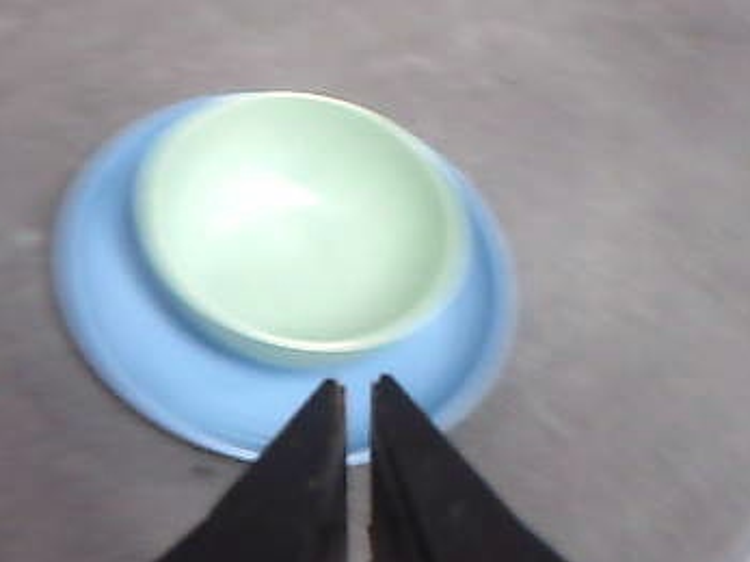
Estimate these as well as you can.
How wide should I open the fingers to get around the green bowl? The real width of the green bowl is roughly 13.9 centimeters.
What distance separates the green bowl at (303, 223) from the blue plate at (202, 392)? Taking depth into account, the green bowl at (303, 223) and the blue plate at (202, 392) are 10.2 centimeters apart.
What's the distance to the green bowl from the camera position? From the lens, the green bowl is about 47.7 centimeters away.
